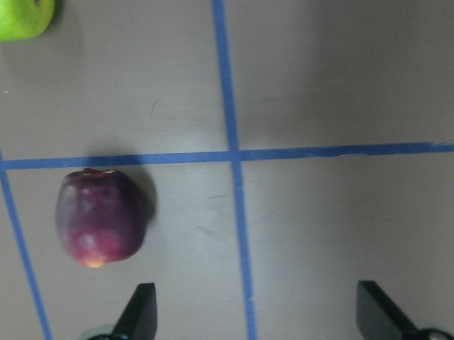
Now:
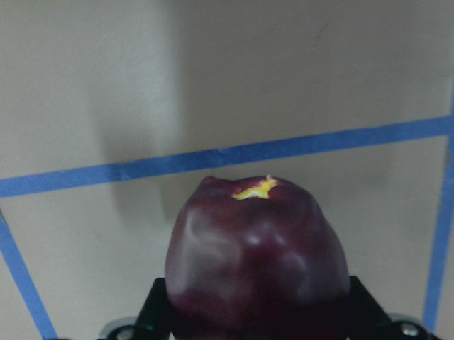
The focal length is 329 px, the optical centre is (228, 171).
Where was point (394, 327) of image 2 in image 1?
on the gripper
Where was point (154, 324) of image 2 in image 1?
on the gripper
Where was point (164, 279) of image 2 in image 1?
on the gripper
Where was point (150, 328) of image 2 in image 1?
on the gripper
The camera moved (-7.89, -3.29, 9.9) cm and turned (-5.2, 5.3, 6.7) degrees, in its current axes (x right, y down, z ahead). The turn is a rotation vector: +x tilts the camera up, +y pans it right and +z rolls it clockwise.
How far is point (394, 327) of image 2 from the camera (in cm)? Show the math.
In image 1: it moves with the camera, so can't triangulate
Depth by eye ≈ 10.6 cm
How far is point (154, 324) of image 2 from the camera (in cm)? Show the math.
In image 1: it moves with the camera, so can't triangulate
Depth by eye ≈ 11.7 cm
